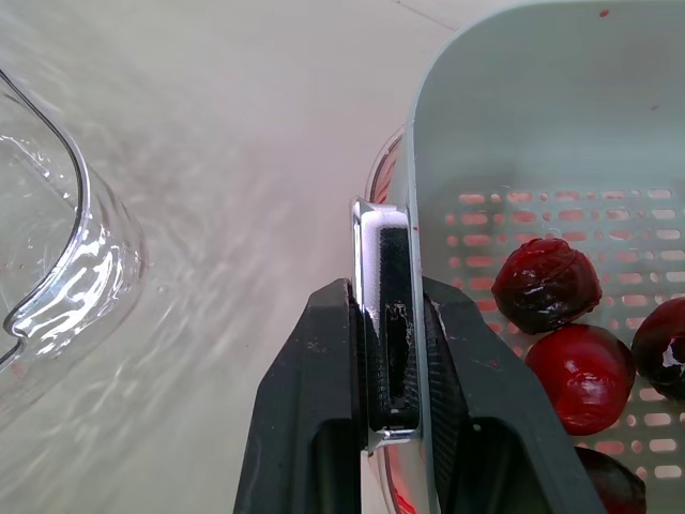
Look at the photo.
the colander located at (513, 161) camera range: 15 centimetres
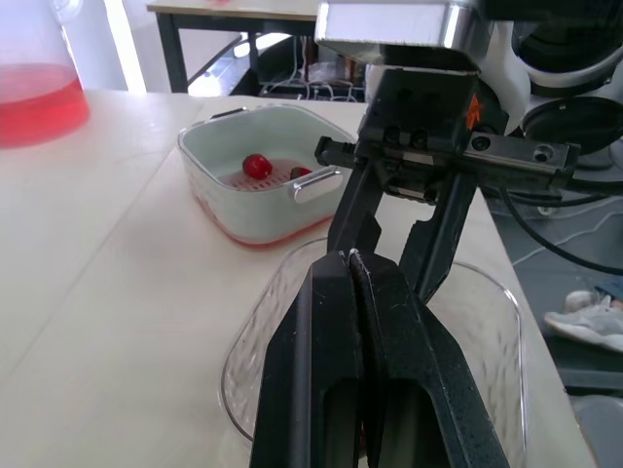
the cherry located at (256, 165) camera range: 41 centimetres
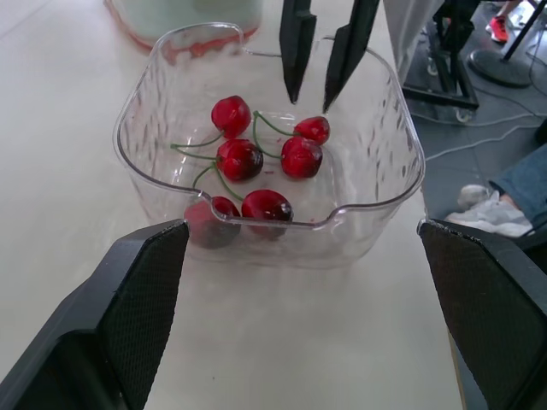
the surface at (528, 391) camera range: 6 centimetres
